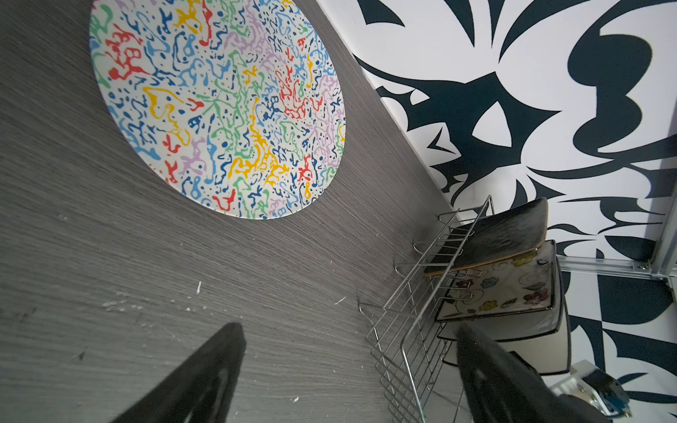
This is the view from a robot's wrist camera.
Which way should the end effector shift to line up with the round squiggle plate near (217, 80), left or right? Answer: Left.
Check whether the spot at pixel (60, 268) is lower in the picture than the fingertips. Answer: No.
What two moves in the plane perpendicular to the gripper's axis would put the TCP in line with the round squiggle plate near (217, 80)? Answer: Left by 12.3 centimetres and up by 8.5 centimetres.
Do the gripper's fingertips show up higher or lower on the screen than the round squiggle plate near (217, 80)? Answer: Lower.
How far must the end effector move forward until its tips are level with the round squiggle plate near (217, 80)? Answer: 19.6 centimetres.
